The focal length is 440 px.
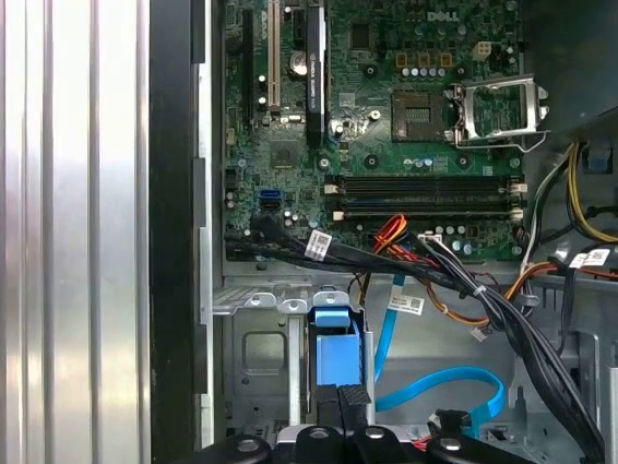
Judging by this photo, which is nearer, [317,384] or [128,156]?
[317,384]

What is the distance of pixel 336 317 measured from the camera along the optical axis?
206mm

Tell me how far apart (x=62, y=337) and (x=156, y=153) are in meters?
0.256

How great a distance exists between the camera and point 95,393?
365 mm

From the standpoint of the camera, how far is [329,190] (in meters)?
0.334

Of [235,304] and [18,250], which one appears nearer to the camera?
[235,304]

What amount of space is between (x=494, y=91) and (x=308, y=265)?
21.8 centimetres

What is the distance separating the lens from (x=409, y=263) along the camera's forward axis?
0.961ft

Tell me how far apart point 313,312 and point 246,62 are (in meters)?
0.230

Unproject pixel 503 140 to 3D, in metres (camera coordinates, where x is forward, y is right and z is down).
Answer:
(0.347, 0.157, -0.074)

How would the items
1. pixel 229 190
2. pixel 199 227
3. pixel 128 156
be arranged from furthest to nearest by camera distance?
pixel 128 156, pixel 229 190, pixel 199 227

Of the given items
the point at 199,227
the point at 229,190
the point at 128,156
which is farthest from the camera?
the point at 128,156

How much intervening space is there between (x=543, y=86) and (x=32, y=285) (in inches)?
17.69

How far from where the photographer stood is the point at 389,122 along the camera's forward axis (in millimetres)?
357

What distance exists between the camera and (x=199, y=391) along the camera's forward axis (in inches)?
7.72

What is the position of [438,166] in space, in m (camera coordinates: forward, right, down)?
(0.355, 0.106, -0.054)

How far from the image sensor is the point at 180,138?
0.636 ft

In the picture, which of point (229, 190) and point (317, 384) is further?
point (229, 190)

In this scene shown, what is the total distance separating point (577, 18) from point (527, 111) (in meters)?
0.068

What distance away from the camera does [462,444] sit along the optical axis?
10.7cm

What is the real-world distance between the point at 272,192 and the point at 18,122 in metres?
0.230

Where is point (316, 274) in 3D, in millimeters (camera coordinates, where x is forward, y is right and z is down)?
(360, 6, 35)

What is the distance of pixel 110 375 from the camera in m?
0.365
